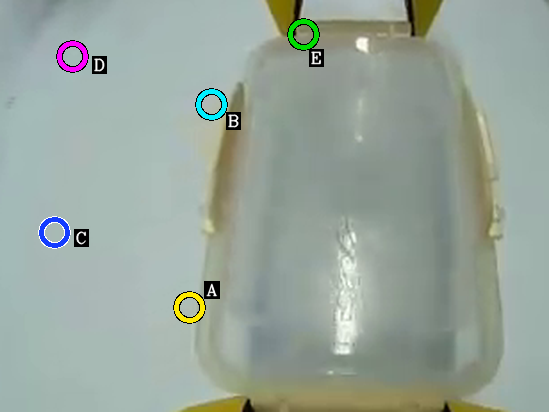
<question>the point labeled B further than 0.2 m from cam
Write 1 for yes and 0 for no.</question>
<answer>1</answer>
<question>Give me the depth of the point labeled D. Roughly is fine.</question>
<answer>Approximately 0.37 m</answer>
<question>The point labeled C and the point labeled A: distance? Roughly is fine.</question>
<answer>Approximately 0.14 m</answer>
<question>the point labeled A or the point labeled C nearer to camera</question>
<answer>The point labeled A</answer>
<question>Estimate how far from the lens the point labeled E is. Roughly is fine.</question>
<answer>Approximately 0.18 m</answer>
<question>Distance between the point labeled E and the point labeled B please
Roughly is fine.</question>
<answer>Approximately 0.12 m</answer>
